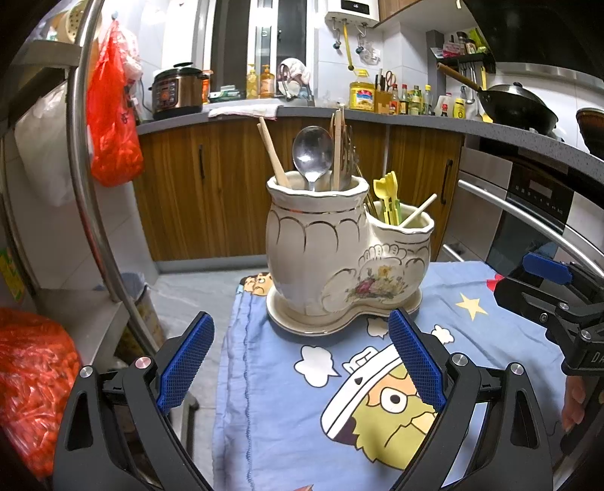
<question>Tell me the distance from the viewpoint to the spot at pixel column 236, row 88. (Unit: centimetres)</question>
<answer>~121.9 cm</answer>
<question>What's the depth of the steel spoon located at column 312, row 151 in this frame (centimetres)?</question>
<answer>~20.2 cm</answer>
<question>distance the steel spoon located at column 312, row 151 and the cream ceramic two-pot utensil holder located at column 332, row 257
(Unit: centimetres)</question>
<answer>~10.1 cm</answer>
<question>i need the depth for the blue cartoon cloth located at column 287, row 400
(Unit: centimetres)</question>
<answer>~16.7 cm</answer>
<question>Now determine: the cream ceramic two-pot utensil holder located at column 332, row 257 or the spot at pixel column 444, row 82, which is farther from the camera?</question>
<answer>The spot at pixel column 444, row 82</answer>
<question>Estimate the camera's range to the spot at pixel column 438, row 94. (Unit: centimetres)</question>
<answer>~102.0 cm</answer>
